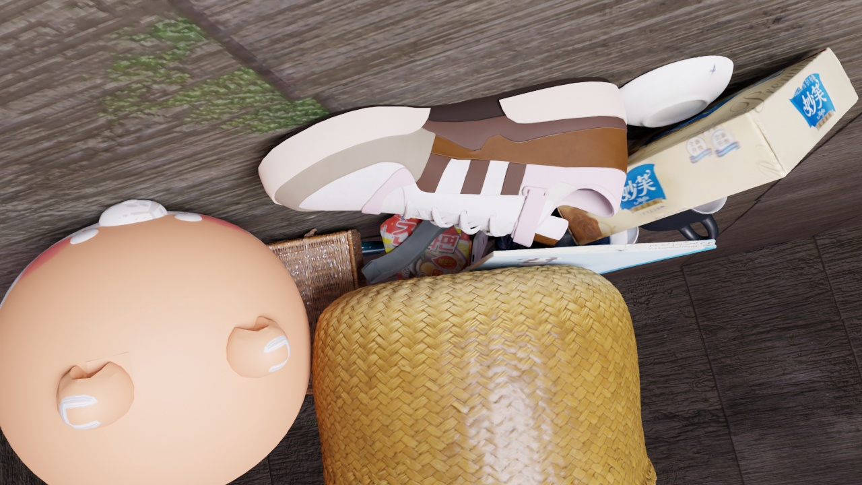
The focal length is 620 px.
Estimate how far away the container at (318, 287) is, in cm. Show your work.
Edge pixels: (269, 244), (312, 336)
True size parallel to the image plane ≈ 12.4 cm
Size in pixels = √((312 − 269)² + (336 − 244)²) = 102 px
Depth = focal length × true size / size in pixels = 620 × 12.4 / 102 = 75.4 cm
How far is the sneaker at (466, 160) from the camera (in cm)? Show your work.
Edge pixels: (266, 193), (627, 144)
True size parallel to the image plane ≈ 28.8 cm
Size in pixels = √((627 − 266)² + (193 − 144)²) = 364 px
Depth = focal length × true size / size in pixels = 620 × 28.8 / 364 = 49.1 cm
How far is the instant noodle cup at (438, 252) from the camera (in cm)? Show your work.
Edge pixels: (382, 241), (472, 241)
True size parallel to the image plane ≈ 11.3 cm
Size in pixels = 472 − 382 = 90 px
Depth = focal length × true size / size in pixels = 620 × 11.3 / 90 = 77.8 cm
